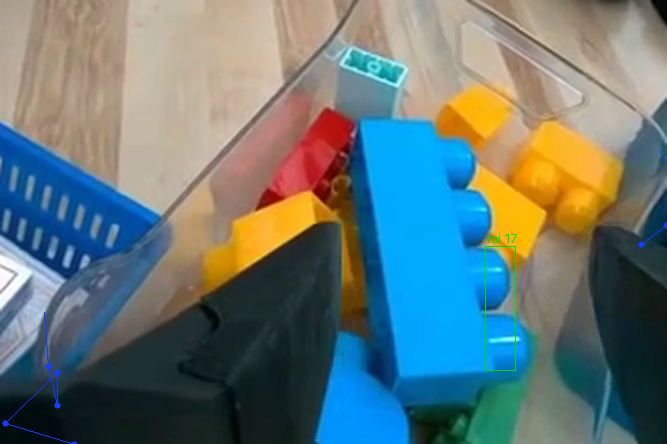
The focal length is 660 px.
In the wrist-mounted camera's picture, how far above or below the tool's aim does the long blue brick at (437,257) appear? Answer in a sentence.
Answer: In the wrist camera image, the vertical offset of the long blue brick at (437,257) from the gripper's pointing line is 3.3 inches down.
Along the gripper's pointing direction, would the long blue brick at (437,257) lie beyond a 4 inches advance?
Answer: yes
